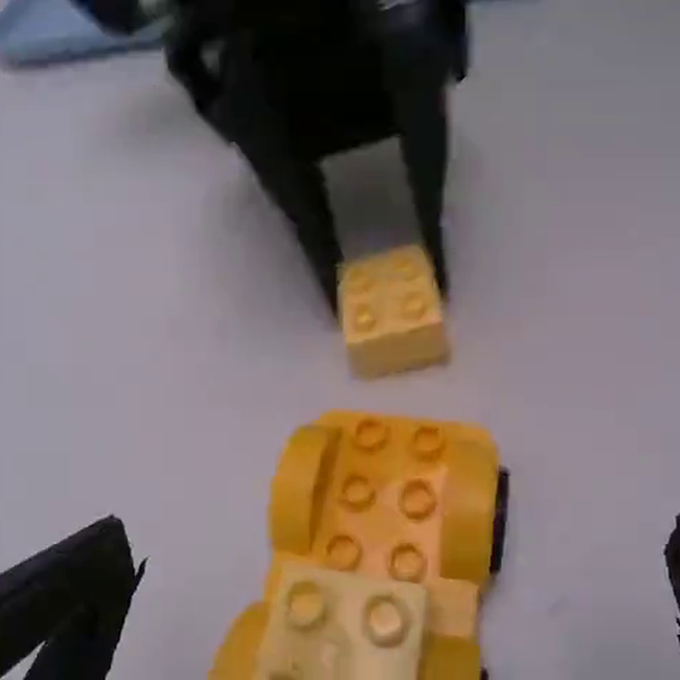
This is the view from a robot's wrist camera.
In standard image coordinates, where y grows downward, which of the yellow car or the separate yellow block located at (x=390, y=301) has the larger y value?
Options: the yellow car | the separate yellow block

the yellow car

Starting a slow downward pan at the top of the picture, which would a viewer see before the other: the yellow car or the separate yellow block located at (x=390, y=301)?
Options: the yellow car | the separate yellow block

the separate yellow block

